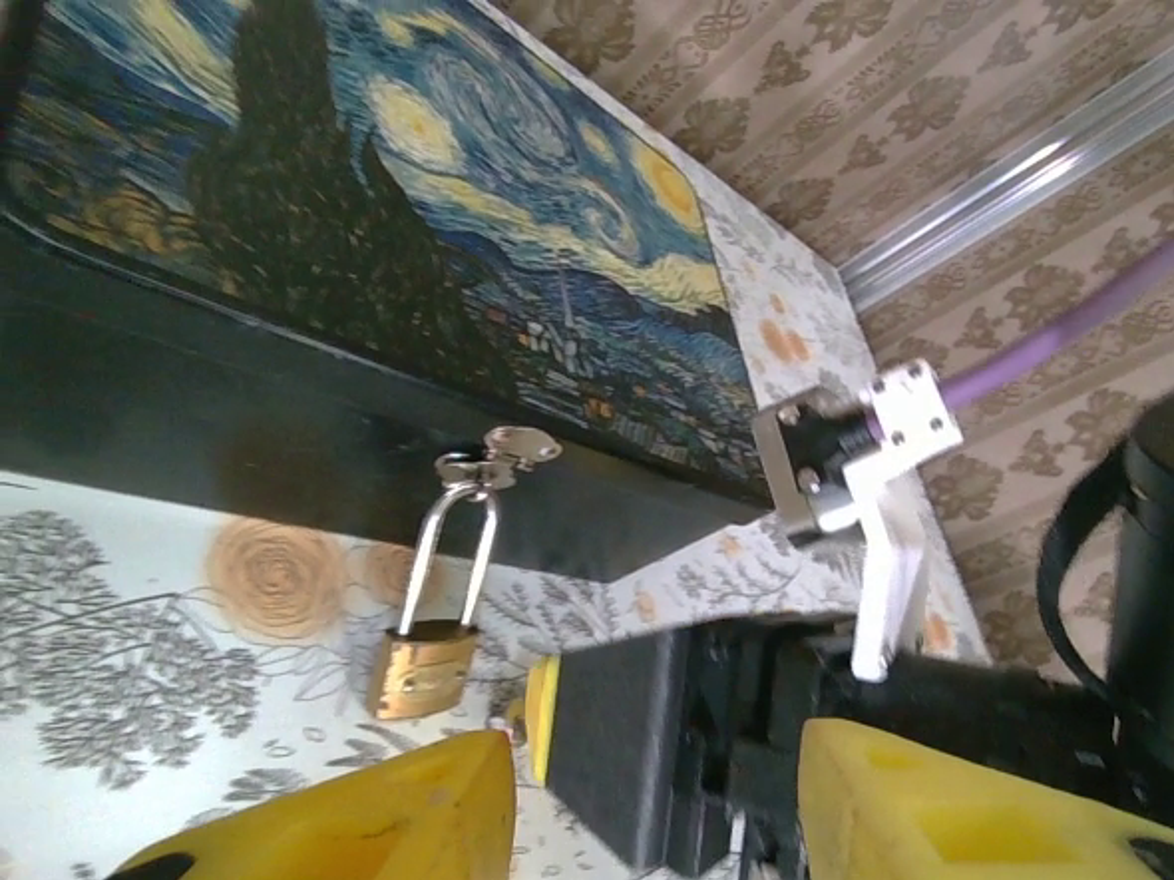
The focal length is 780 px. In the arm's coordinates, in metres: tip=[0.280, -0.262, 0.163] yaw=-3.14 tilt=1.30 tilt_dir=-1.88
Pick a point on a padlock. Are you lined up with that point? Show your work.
Padlock: pixel (424, 667)
Spot straight below the gripper: (373, 860)
Offset right in the image ≈ 0.036 m
Offset up in the image ≈ 0.069 m
Image right, in the arm's axes = (cos(yaw), sin(yaw)) = (cos(-3.14), sin(-3.14)) = (-1.000, -0.002)
Image up, in the arm's axes = (-sin(yaw), cos(yaw)) = (0.002, -1.000)
Move = offset right * image right + offset up * image up = 0.036 * (-1.000, -0.002) + 0.069 * (0.002, -1.000) = (-0.036, -0.069) m
Target = tip + move = (0.280, -0.262) + (-0.036, -0.069) = (0.244, -0.331) m
Distance to move = sqrt((-0.036)^2 + (-0.069)^2) = 0.078 m
Lined up (within 0.02 m)? 0.078 >= 0.02, so no
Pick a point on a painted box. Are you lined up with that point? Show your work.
Painted box: pixel (398, 200)
Spot straight below the gripper: (373, 860)
Offset right in the image ≈ -0.036 m, after correcting for the viewing angle (in raw pixels, the point is right of the landing spot)
Offset up in the image ≈ 0.151 m
Image right, in the arm's axes = (cos(yaw), sin(yaw)) = (cos(-3.14), sin(-3.14)) = (-1.000, -0.002)
Image up, in the arm's axes = (-sin(yaw), cos(yaw)) = (0.002, -1.000)
Move = offset right * image right + offset up * image up = -0.036 * (-1.000, -0.002) + 0.151 * (0.002, -1.000) = (0.036, -0.151) m
Target = tip + move = (0.280, -0.262) + (0.036, -0.151) = (0.316, -0.413) m
Distance to move = sqrt(0.036^2 + (-0.151)^2) = 0.155 m
Lined up (within 0.02 m)? 0.155 >= 0.02, so no
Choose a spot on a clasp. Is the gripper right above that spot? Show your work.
Clasp: pixel (498, 452)
Spot straight below the gripper: (373, 860)
Offset right in the image ≈ 0.015 m
Offset up in the image ≈ 0.105 m
Image right, in the arm's axes = (cos(yaw), sin(yaw)) = (cos(-3.14), sin(-3.14)) = (-1.000, -0.002)
Image up, in the arm's axes = (-sin(yaw), cos(yaw)) = (0.002, -1.000)
Move = offset right * image right + offset up * image up = 0.015 * (-1.000, -0.002) + 0.105 * (0.002, -1.000) = (-0.015, -0.105) m
Target = tip + move = (0.280, -0.262) + (-0.015, -0.105) = (0.265, -0.367) m
Distance to move = sqrt((-0.015)^2 + (-0.105)^2) = 0.106 m
Lined up (within 0.02 m)? 0.106 >= 0.02, so no
